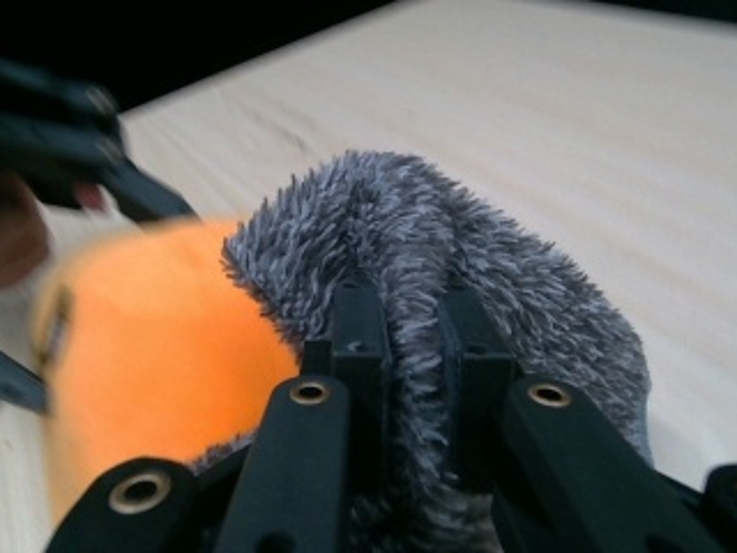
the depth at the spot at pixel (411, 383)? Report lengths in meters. 0.082m
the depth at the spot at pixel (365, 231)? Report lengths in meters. 0.108m
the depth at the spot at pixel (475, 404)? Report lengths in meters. 0.075m
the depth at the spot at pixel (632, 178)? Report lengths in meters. 0.292m
